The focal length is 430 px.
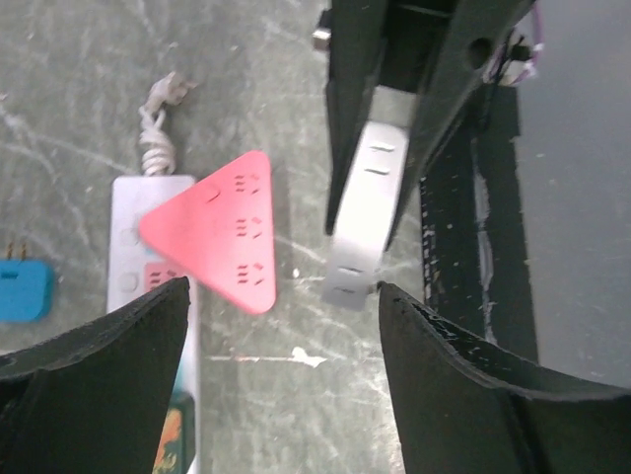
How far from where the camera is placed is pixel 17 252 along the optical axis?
398 mm

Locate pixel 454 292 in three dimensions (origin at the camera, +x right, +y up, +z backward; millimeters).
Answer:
(145, -58, -450)

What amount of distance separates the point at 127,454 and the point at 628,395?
9.9cm

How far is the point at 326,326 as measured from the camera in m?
0.425

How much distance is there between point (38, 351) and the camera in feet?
0.272

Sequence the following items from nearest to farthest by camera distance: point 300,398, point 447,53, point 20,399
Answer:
1. point 20,399
2. point 447,53
3. point 300,398

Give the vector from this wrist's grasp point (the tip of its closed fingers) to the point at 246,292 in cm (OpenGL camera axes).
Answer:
(-4.8, -3.0, -21.9)

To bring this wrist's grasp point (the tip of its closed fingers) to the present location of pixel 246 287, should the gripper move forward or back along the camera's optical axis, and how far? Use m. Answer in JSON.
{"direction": "forward", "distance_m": 0.221}

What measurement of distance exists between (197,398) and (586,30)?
638 millimetres

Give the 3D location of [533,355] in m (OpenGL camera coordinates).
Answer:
(0.225, -0.122, -0.443)

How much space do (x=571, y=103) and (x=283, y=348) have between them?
451 millimetres

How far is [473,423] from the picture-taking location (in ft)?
0.231

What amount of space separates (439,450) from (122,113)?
0.462 metres

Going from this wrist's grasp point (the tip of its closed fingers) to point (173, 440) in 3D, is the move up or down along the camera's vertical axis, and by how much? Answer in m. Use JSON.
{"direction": "down", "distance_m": 0.128}

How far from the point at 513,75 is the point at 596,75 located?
0.117m

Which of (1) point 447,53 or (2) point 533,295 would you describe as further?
(2) point 533,295

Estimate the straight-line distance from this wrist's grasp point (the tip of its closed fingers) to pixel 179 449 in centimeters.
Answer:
22.0

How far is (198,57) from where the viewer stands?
18.70 inches

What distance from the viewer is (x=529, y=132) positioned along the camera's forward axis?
1.664 feet

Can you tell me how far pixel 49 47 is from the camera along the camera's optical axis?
45.3 centimetres

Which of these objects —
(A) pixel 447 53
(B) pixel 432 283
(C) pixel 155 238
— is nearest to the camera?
(A) pixel 447 53

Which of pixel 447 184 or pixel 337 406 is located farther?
pixel 447 184

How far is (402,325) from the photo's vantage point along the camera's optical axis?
117 millimetres

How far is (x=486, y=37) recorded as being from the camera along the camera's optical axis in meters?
0.136

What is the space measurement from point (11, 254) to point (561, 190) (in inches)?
23.09

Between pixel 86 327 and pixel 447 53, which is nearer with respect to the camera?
pixel 86 327

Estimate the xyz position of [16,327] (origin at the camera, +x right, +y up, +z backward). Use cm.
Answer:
(-27.9, -8.4, -38.3)
